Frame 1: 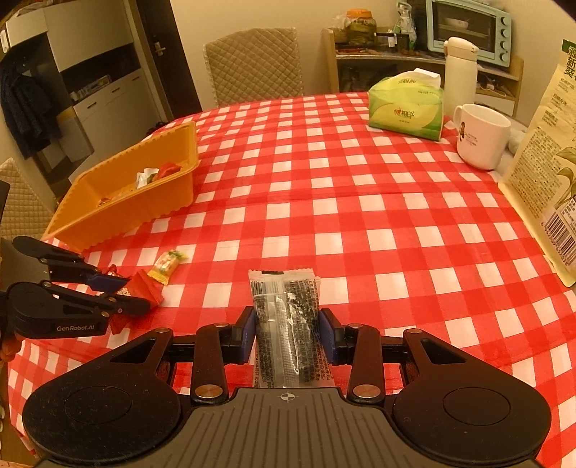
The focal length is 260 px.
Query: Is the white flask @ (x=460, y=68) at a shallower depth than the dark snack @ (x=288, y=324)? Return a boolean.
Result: False
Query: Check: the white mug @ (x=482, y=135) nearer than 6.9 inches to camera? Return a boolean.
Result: False
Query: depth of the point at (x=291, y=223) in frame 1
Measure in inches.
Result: I'd say 12.0 inches.
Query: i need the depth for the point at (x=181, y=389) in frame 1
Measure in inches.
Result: Around 7.4 inches.
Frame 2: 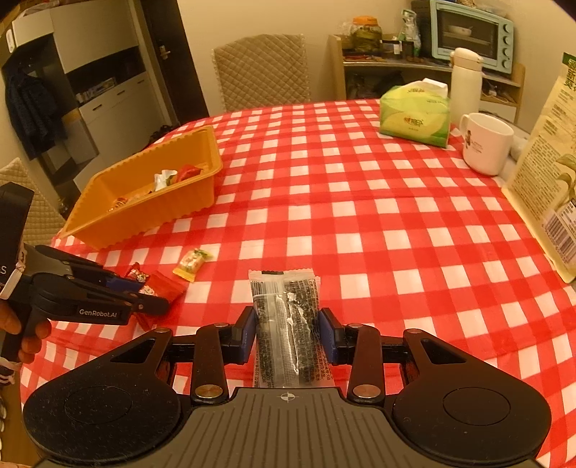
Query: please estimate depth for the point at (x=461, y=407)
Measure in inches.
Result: Depth: 1.8 inches.
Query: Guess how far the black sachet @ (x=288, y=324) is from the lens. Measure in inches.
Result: The depth is 5.3 inches.
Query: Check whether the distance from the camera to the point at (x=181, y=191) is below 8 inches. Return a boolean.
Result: False
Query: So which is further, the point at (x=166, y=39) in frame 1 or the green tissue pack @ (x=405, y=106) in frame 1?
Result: The point at (x=166, y=39) in frame 1 is the more distant one.
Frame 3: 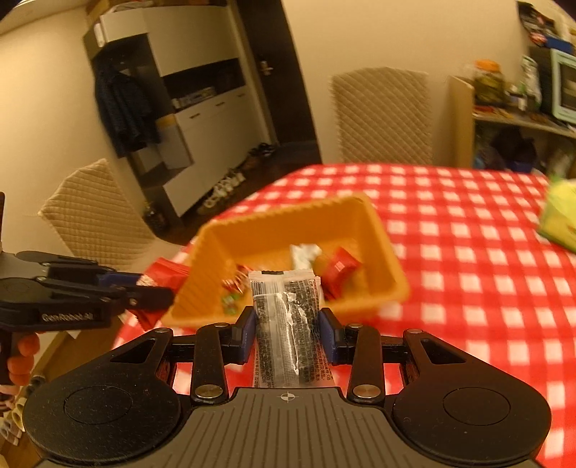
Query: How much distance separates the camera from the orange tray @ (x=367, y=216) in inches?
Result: Roughly 14.3 inches.
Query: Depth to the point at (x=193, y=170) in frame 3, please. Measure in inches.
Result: It's about 88.6 inches away.
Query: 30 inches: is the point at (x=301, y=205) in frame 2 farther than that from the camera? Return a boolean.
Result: False
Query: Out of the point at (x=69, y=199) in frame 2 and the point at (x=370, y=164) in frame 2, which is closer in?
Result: Closer: the point at (x=370, y=164) in frame 2
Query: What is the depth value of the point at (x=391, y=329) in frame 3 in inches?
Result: The camera is 11.1 inches from the point at (x=391, y=329) in frame 3.
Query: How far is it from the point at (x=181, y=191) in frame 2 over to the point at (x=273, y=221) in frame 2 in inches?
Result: Somewhere around 5.1 inches.
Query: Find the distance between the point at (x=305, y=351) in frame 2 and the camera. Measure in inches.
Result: Approximately 5.1 inches.
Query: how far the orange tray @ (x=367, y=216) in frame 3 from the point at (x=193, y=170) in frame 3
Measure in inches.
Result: That's roughly 87.1 inches.
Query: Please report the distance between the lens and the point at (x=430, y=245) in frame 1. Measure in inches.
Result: 10.0 inches from the camera.
